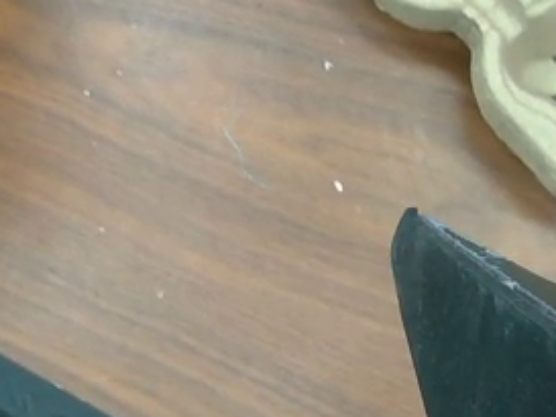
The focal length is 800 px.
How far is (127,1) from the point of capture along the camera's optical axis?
1.474 ft

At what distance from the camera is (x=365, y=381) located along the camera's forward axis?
0.419m

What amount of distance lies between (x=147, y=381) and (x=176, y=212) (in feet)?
0.301

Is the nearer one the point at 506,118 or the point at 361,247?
the point at 506,118

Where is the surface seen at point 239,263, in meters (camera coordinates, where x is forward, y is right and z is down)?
(0.431, -0.022, 0.029)

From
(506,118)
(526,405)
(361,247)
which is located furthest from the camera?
(361,247)

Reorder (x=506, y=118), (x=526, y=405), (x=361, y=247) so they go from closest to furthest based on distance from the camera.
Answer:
(x=526, y=405) → (x=506, y=118) → (x=361, y=247)

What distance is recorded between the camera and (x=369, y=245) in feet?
1.387

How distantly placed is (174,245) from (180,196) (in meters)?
0.027

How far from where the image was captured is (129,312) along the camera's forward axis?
1.436ft

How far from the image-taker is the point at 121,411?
1.428 ft

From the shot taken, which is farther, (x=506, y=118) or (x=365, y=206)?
(x=365, y=206)

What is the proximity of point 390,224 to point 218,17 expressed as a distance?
146 mm

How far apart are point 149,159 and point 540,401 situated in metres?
0.361

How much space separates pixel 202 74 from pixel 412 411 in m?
0.205

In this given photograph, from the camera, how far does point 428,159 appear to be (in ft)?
1.383

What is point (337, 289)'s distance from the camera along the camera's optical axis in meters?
0.424

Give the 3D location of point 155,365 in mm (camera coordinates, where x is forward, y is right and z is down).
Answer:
(434, -66, 84)

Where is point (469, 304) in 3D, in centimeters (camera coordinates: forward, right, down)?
(11.9, 2.7, 1.3)

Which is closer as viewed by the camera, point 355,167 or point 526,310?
point 526,310

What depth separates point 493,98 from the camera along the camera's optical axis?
0.349 meters

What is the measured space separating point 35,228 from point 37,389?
0.089 metres

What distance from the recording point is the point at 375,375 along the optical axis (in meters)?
0.418
